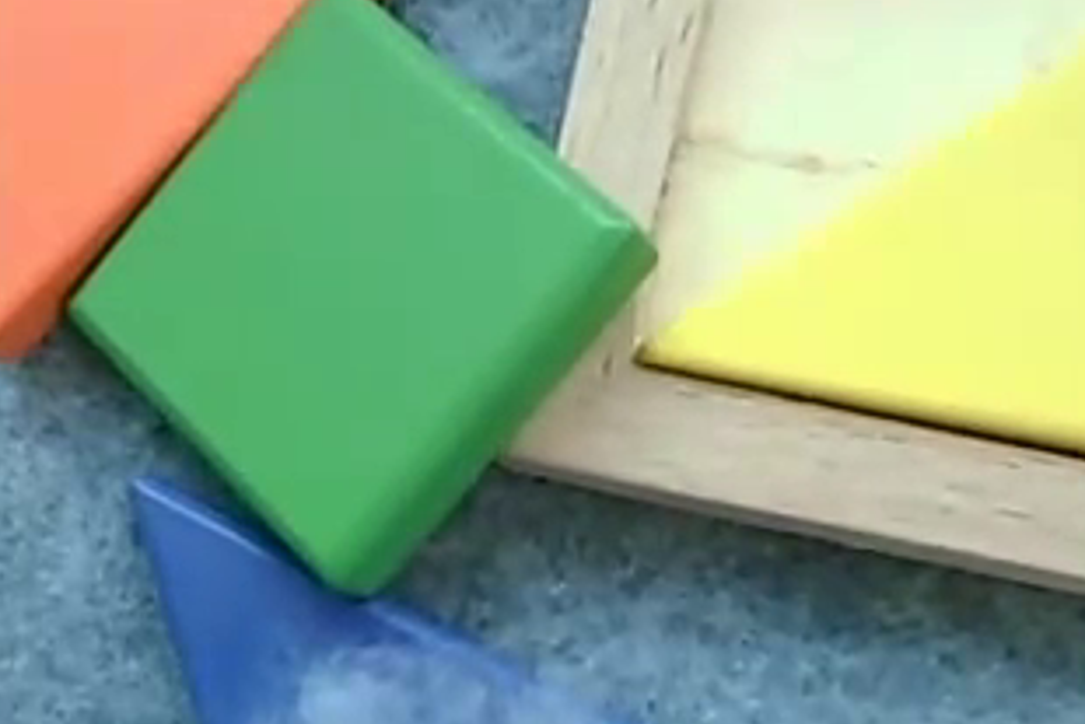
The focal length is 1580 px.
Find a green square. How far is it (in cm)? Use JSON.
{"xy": [369, 274], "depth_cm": 11.9}
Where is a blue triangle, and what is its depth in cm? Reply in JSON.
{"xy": [250, 613], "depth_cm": 12.4}
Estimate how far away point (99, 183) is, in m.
0.126
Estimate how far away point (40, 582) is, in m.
0.132
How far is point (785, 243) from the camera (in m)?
0.130
